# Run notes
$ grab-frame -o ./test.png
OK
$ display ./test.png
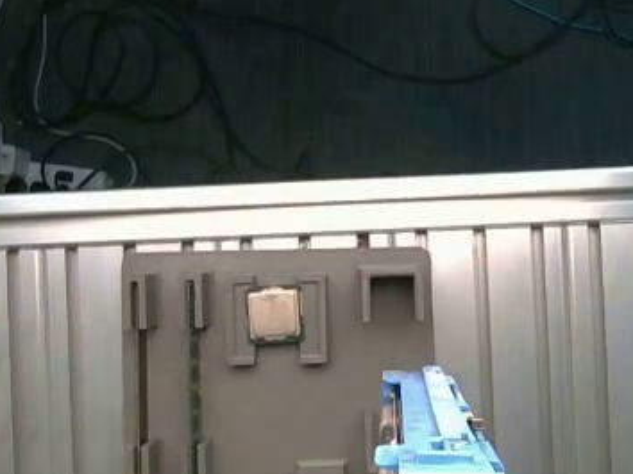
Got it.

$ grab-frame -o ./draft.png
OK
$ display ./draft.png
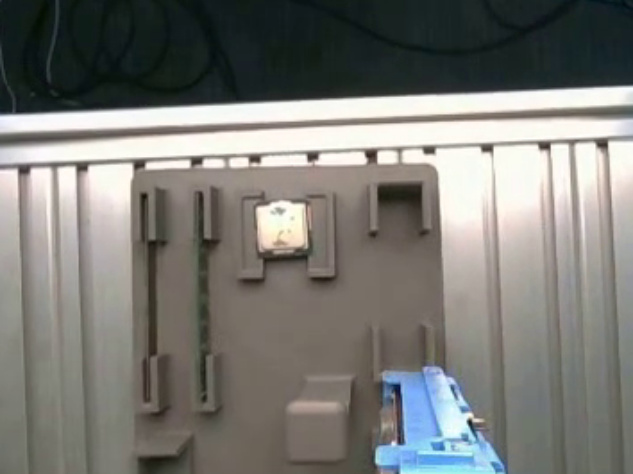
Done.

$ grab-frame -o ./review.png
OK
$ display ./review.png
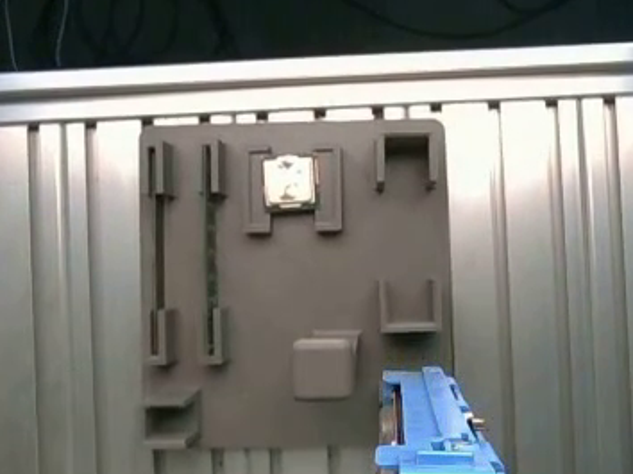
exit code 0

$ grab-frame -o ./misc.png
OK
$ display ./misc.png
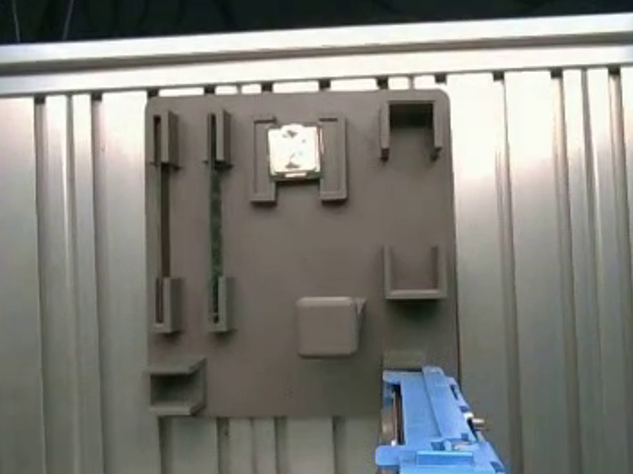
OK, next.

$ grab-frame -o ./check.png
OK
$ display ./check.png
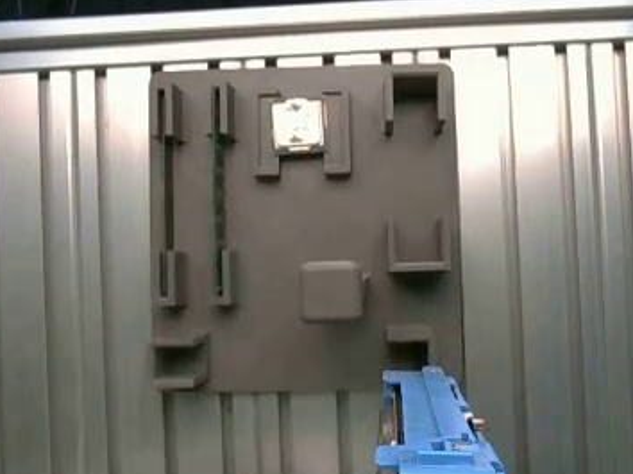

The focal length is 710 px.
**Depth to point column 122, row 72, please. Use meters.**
0.51m

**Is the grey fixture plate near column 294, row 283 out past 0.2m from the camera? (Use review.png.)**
Yes

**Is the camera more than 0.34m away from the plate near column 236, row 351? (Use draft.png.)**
Yes

